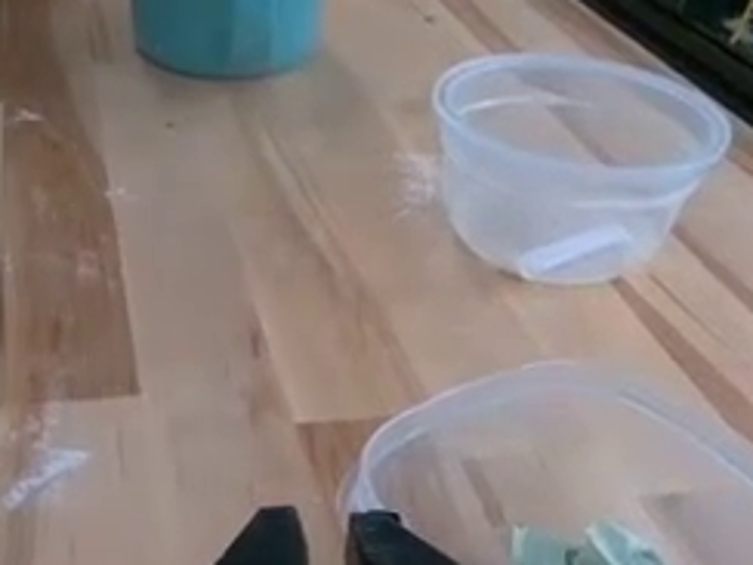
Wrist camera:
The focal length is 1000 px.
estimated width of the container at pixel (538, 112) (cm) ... 9.0
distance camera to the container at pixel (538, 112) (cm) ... 40.3
